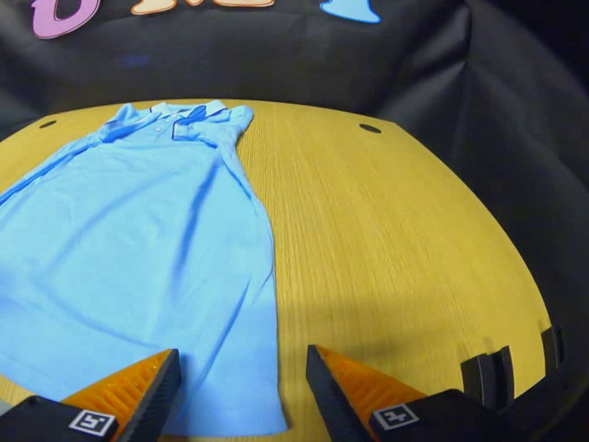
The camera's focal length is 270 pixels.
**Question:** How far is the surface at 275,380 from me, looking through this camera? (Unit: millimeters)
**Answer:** 128

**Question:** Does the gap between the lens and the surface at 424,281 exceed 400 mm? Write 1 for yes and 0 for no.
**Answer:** 0

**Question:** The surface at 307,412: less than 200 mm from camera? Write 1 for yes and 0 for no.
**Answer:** 1

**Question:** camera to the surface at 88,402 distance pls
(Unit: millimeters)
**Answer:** 53

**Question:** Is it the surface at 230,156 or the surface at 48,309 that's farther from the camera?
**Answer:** surface at 230,156

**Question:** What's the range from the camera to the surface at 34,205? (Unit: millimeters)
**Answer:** 196

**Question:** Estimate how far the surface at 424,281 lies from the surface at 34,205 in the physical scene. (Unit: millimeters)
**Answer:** 437

